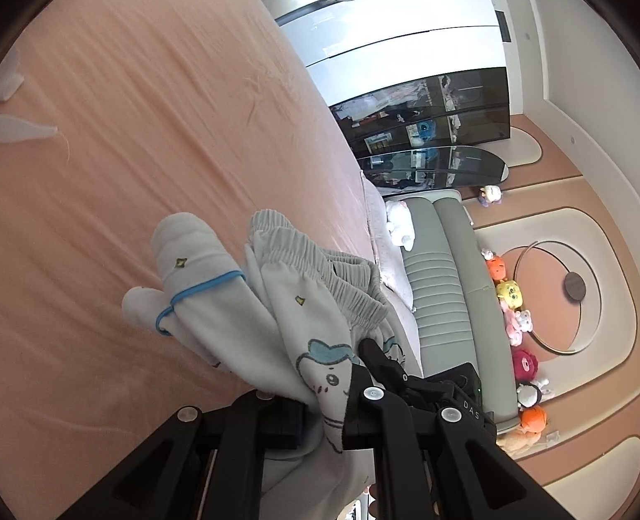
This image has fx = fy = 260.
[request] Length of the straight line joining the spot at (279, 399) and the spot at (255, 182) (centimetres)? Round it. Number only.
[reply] 32
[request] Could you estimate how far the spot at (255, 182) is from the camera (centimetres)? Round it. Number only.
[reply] 34
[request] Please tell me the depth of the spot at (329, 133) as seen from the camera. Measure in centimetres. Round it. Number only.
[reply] 86
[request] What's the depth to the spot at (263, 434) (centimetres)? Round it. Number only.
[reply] 7
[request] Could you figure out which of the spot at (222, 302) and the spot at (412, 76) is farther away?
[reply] spot at (412, 76)
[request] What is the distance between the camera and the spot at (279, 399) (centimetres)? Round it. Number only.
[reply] 8
